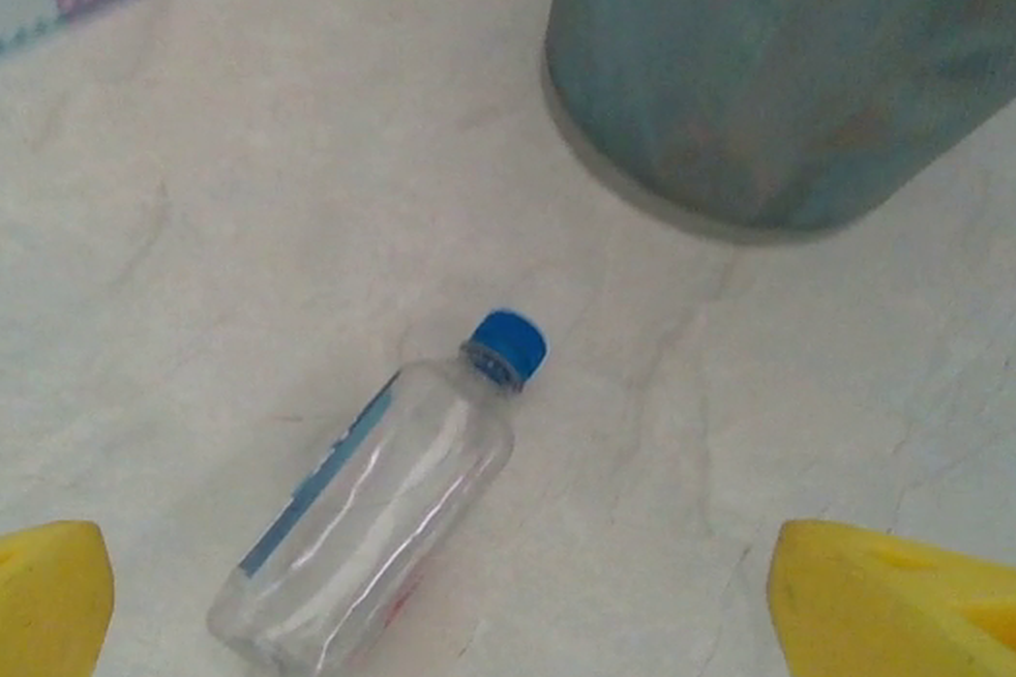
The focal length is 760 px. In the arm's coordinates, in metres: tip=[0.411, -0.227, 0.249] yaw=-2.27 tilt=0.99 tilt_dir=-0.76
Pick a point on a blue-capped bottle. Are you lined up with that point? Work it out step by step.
Blue-capped bottle: pixel (378, 515)
Spot straight below the gripper: (384, 671)
Error right in the image ~ -0.004 m
Error up in the image ~ 0.047 m
Image right, in the arm's axes = (cos(yaw), sin(yaw)) = (cos(-2.27), sin(-2.27)) = (-0.644, -0.765)
Image up, in the arm's axes = (-sin(yaw), cos(yaw)) = (0.765, -0.644)
Move = error right * image right + error up * image up = -0.004 * (-0.644, -0.765) + 0.047 * (0.765, -0.644) = (0.039, -0.027) m
Goal = tip + move = (0.411, -0.227) + (0.039, -0.027) = (0.450, -0.254) m
Distance to move = sqrt(0.039**2 + (-0.027)**2) = 0.047 m
Lined up (within 0.02 m)? 0.047 >= 0.02, so no
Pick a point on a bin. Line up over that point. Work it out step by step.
Bin: pixel (794, 24)
Spot straight below the gripper: (384, 671)
Error right in the image ~ 0.139 m
Error up in the image ~ 0.199 m
Image right, in the arm's axes = (cos(yaw), sin(yaw)) = (cos(-2.27), sin(-2.27)) = (-0.644, -0.765)
Image up, in the arm's axes = (-sin(yaw), cos(yaw)) = (0.765, -0.644)
Move = error right * image right + error up * image up = 0.139 * (-0.644, -0.765) + 0.199 * (0.765, -0.644) = (0.063, -0.234) m
Goal = tip + move = (0.411, -0.227) + (0.063, -0.234) = (0.474, -0.461) m
Distance to move = sqrt(0.063**2 + (-0.234)**2) = 0.242 m
Lined up before the move (within 0.02 m)? 0.242 >= 0.02, so no
